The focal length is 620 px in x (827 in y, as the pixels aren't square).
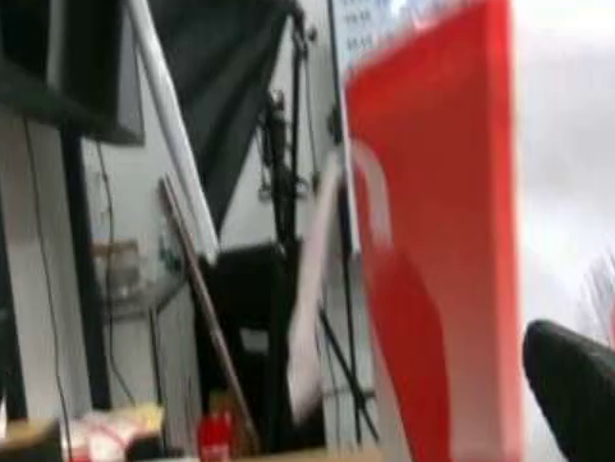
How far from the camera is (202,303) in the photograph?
8.673 ft

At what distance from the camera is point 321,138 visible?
2.645 meters

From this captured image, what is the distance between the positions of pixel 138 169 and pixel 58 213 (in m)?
1.302

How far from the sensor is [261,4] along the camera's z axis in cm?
142.1

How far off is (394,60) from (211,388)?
267.0cm

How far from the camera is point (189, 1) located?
130.7 cm

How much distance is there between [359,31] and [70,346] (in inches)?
61.53

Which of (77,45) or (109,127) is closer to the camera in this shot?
(77,45)

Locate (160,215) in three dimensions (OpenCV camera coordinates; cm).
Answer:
(-65.0, -5.0, 270.1)

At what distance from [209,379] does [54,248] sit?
1537 millimetres

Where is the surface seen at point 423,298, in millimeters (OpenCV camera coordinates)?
(49, 23, 280)

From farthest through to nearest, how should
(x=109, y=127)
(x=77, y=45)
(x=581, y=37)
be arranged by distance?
(x=109, y=127), (x=77, y=45), (x=581, y=37)

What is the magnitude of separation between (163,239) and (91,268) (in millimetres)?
1314

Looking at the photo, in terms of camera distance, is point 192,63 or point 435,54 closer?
point 435,54

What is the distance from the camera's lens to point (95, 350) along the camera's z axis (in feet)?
4.623

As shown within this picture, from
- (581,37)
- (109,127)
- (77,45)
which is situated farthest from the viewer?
(109,127)

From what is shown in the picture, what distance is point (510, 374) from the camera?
226 mm

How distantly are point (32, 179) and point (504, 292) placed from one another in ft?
4.116

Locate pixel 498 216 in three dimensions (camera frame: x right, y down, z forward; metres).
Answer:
(0.062, -0.003, 0.220)

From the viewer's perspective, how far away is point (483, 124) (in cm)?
22.1

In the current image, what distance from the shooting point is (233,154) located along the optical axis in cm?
134.9

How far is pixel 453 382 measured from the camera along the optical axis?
262 mm
